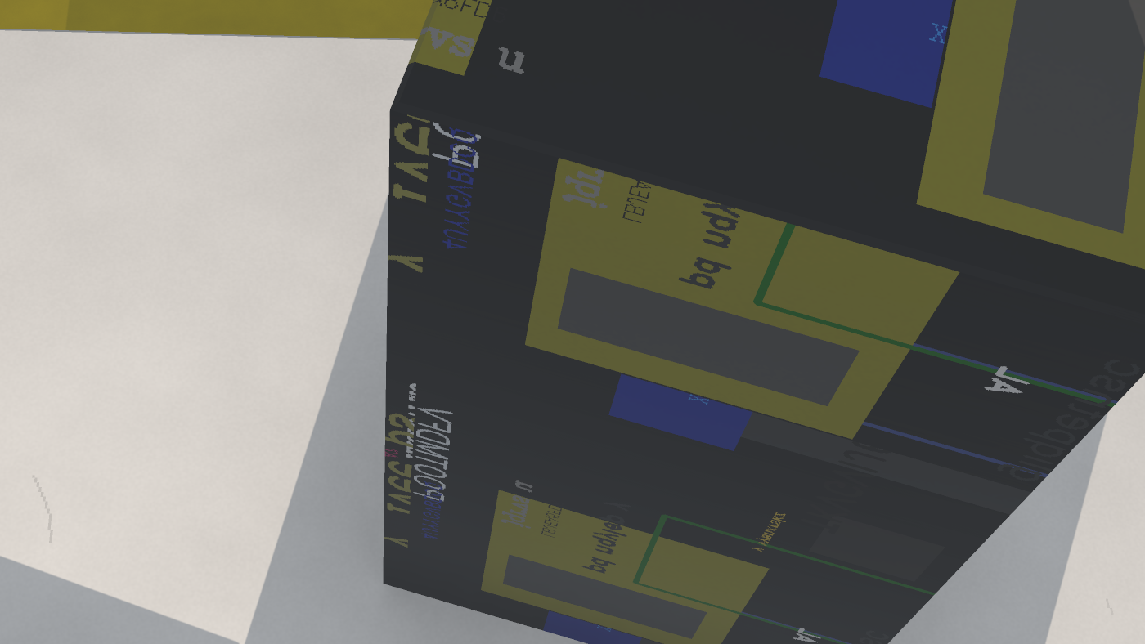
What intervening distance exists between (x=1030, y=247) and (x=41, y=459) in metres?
0.22

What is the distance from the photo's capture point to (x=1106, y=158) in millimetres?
190

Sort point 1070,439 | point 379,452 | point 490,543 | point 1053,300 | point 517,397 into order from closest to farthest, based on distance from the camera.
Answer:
point 1053,300 → point 1070,439 → point 517,397 → point 490,543 → point 379,452

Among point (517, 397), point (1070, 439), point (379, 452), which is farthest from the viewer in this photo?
point (379, 452)

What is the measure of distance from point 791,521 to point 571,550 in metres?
0.05

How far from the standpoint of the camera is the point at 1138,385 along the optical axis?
37.0 cm

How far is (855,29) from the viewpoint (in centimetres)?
19.5

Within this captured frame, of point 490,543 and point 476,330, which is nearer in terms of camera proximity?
point 476,330

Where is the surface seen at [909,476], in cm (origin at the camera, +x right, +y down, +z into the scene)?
(4.7, 2.1, 22.8)

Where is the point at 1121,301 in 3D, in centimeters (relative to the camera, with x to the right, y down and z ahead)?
(6.1, -0.2, 18.1)

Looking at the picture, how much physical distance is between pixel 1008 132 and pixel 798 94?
0.03m

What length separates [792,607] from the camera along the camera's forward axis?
0.925 ft

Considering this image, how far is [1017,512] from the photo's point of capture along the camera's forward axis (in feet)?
1.16

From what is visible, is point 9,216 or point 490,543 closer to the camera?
point 490,543

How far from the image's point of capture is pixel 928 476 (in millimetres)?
226

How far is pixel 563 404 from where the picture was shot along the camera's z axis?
237 mm

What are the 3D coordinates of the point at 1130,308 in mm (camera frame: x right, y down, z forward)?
(62, -1, 181)

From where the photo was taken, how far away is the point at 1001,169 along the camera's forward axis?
18.8cm

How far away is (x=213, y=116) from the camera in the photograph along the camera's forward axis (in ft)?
1.24

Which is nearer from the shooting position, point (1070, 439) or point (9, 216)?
point (1070, 439)

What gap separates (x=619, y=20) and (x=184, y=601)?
0.18 meters

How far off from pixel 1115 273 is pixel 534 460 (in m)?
0.10
